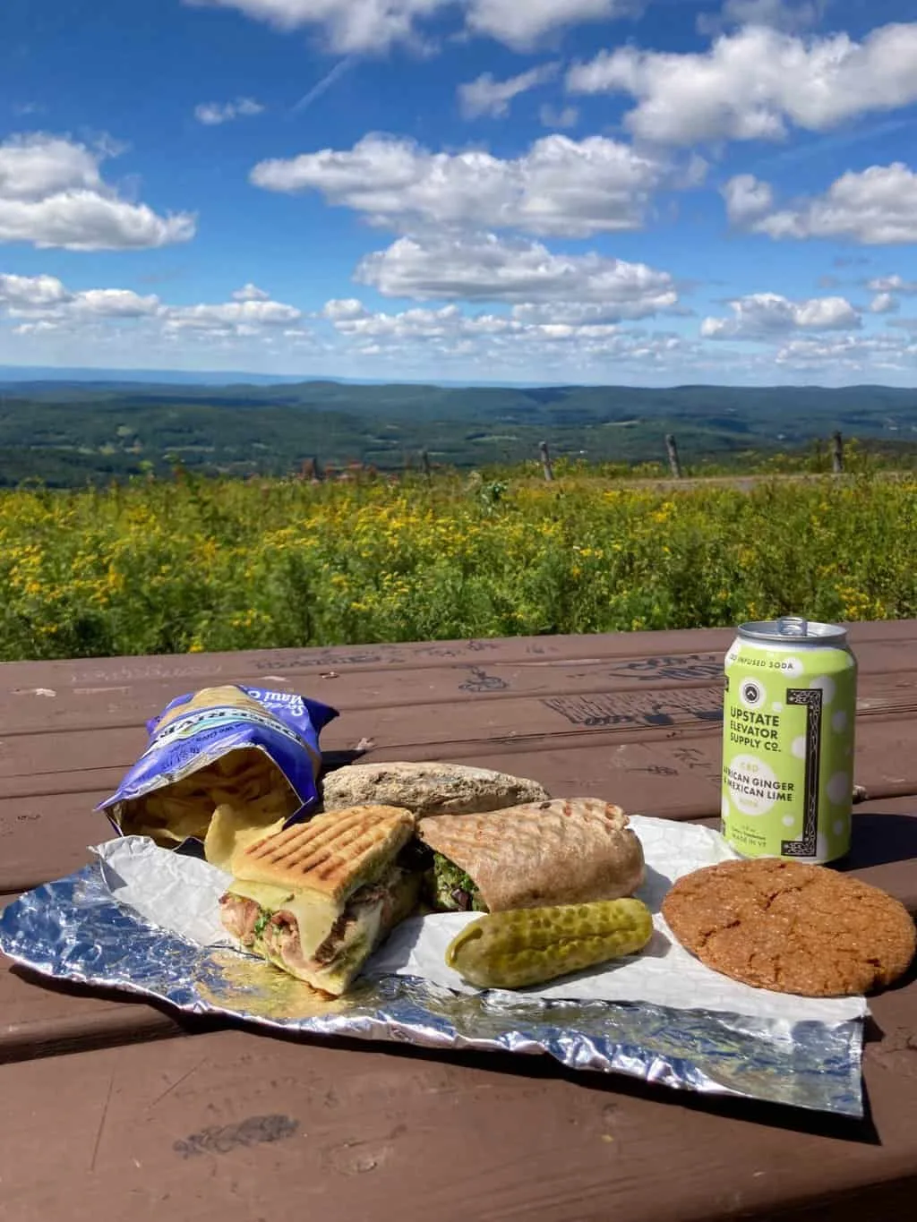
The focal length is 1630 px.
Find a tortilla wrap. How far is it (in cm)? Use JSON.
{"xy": [542, 852], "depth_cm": 77.9}
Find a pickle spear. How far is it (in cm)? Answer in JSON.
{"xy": [546, 941], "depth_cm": 72.0}
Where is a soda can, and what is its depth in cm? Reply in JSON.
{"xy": [789, 740], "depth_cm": 80.9}
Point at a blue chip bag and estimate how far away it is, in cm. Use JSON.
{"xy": [224, 769], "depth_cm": 91.0}
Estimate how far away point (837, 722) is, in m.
0.812
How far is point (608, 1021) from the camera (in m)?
0.691
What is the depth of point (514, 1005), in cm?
70.3
